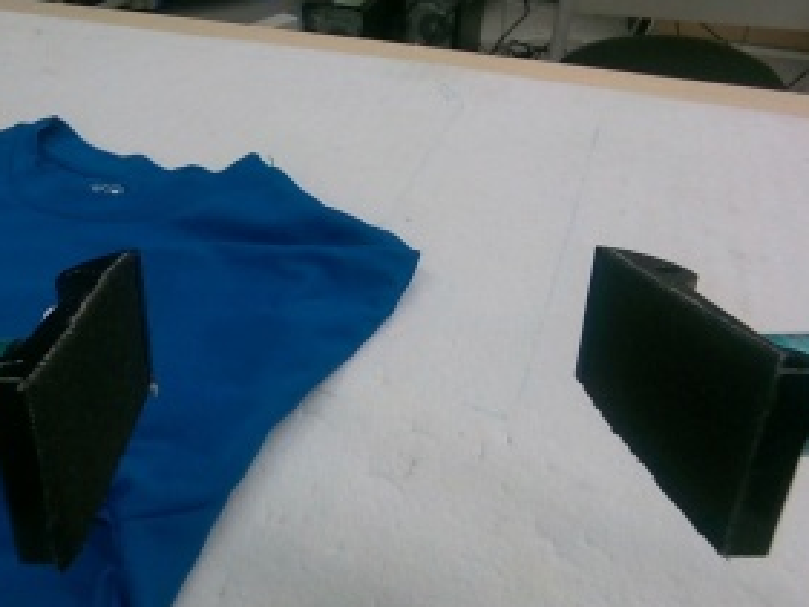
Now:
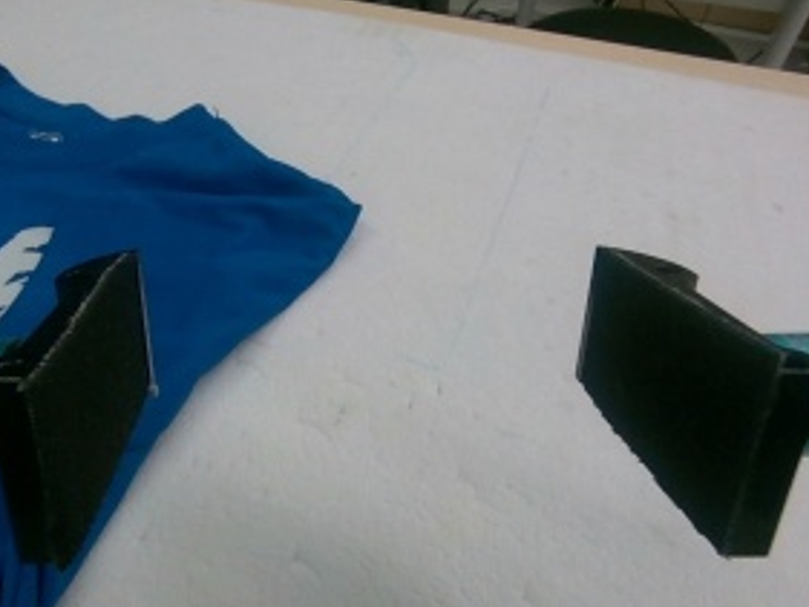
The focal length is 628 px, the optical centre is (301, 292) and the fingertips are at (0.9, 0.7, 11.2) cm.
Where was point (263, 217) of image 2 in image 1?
[323, 265]
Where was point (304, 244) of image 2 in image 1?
[365, 292]
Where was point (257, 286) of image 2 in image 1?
[321, 335]
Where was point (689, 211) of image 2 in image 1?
[756, 249]
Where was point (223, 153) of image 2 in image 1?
[280, 202]
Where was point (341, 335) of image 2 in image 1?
[407, 384]
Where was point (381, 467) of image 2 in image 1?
[456, 521]
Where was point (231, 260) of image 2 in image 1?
[294, 309]
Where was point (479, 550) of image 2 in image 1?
out of view
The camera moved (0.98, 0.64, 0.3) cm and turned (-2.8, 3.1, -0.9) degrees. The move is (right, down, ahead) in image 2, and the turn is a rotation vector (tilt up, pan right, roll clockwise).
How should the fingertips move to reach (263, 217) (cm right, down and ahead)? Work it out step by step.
In image 1: (323, 265)
Lens distortion: small
Corrected for the turn = (323, 265) rotated by (2.8, -3.1, 0.9) degrees = (290, 234)
Disparity in x = 290 − 263 = 27 px
Pixels from centre = 290 − 301 = -11 px
Depth = (focal length × move right − pixels from centre × move ahead) ÷ disparity = (628 × 0.98 − (-11) × 0.3) ÷ 27 = (615.44 − (-3.3)) ÷ 27 = 618.74 ÷ 27 = 22.9 cm
Right of the camera = (x − centre x) × depth ÷ focal length = (263 − 301) × 22.9 ÷ 628 = -1.4 cm
Down from the camera = (y − centre y) × depth ÷ focal length = (217 − 292) × 22.9 ÷ 628 = -2.7 cm
From the fingertips = (right, down, depth) − fingertips = (-1.4, -2.7, 22.9) − (0.9, 0.7, 11.2) = (-2.3, -3.4, 11.7) cm
Is that point where the fingertips would close? no
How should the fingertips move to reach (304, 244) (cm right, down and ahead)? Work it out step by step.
In image 1: (365, 292)
Lens distortion: small
Corrected for the turn = (365, 292) rotated by (2.8, -3.1, 0.9) degrees = (331, 262)
Disparity in x = 331 − 304 = 27 px
Pixels from centre = 331 − 301 = 30 px
Depth = (focal length × move right − pixels from centre × move ahead) ÷ disparity = (628 × 0.98 − 30 × 0.3) ÷ 27 = (615.44 − 9) ÷ 27 = 606.44 ÷ 27 = 22.5 cm
Right of the camera = (x − centre x) × depth ÷ focal length = (304 − 301) × 22.5 ÷ 628 = 0.1 cm
Down from the camera = (y − centre y) × depth ÷ focal length = (244 − 292) × 22.5 ÷ 628 = -1.7 cm
From the fingertips = (right, down, depth) − fingertips = (0.1, -1.7, 22.5) − (0.9, 0.7, 11.2) = (-0.8, -2.4, 11.3) cm
Is that point where the fingertips would close? no
